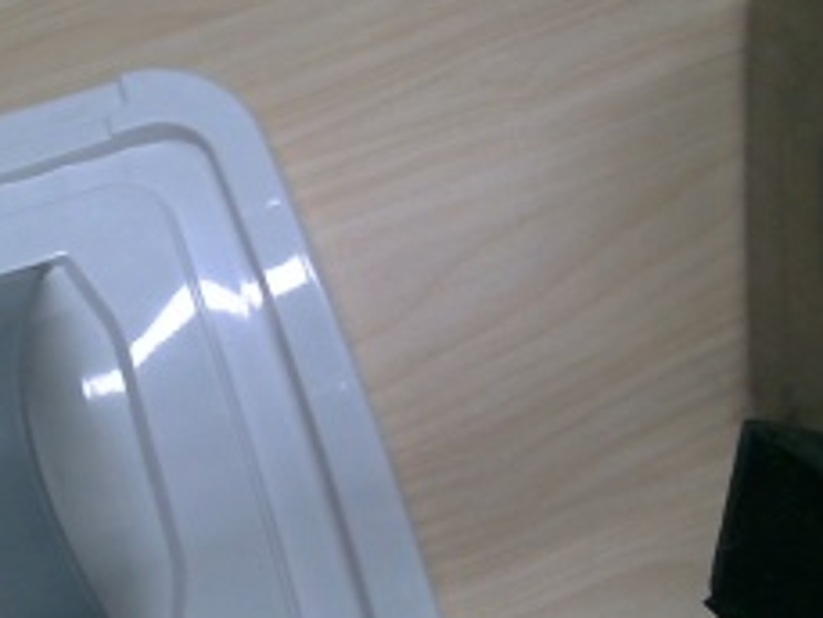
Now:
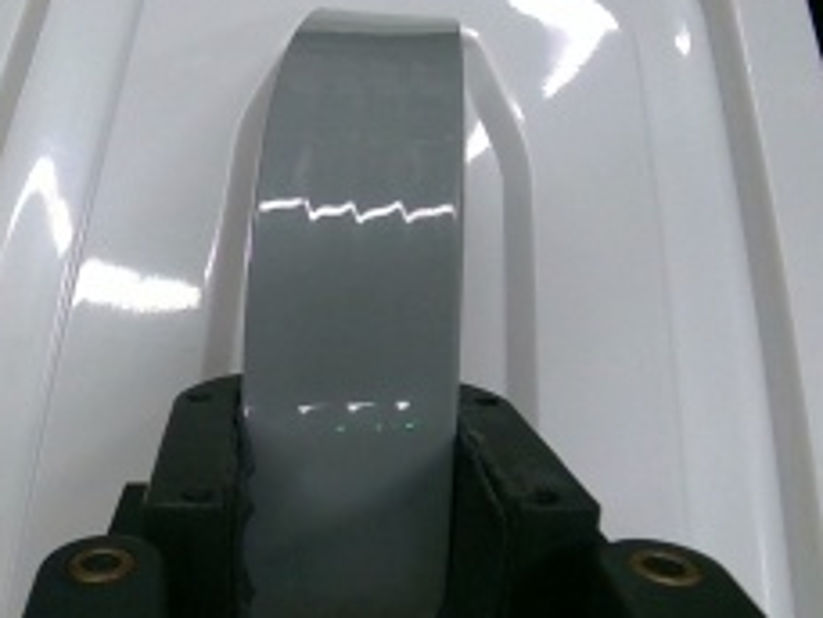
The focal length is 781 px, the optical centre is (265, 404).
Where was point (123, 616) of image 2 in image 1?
on the gripper
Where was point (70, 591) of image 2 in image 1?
on the gripper
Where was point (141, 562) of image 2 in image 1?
on the gripper
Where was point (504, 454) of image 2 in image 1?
on the gripper
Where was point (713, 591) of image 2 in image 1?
on the gripper
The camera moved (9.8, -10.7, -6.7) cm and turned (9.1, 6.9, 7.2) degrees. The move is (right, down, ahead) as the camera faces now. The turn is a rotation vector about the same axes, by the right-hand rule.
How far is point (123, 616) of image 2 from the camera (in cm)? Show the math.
Match in image 1: it moves with the camera, so can't triangulate
Depth ≈ 6.5 cm
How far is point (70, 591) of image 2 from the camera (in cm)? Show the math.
Match in image 1: it moves with the camera, so can't triangulate
Depth ≈ 6.8 cm
